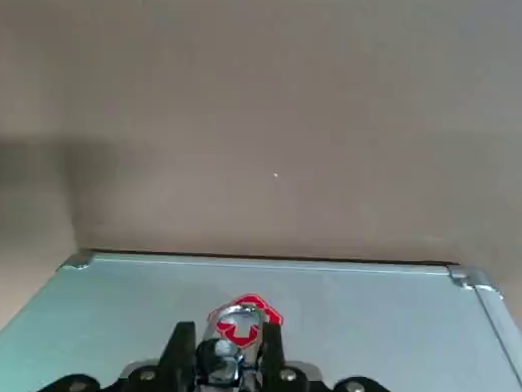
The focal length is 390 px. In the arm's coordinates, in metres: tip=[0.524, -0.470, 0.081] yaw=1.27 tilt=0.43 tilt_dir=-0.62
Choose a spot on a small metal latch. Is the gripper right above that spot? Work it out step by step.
Small metal latch: at (467, 277)
Going straight down, the gripper lands at: (233, 329)
Gap right in the picture ~ 0.109 m
Gap up in the picture ~ -0.004 m
Picture right, in the arm's axes = (cos(yaw), sin(yaw)) = (cos(1.27), sin(1.27)) = (0.296, 0.955)
Picture up, in the arm's axes = (-sin(yaw), cos(yaw)) = (-0.955, 0.296)
Move = gap right * picture right + gap up * picture up = 0.109 * (0.296, 0.955) + (-0.004) * (-0.955, 0.296) = (0.036, 0.103) m
Goal = tip + move = (0.524, -0.470) + (0.036, 0.103) = (0.560, -0.367) m
Length of the move = sqrt(0.036**2 + 0.103**2) = 0.109 m
Lined up (within 0.02 m)? 0.109 >= 0.02, so no
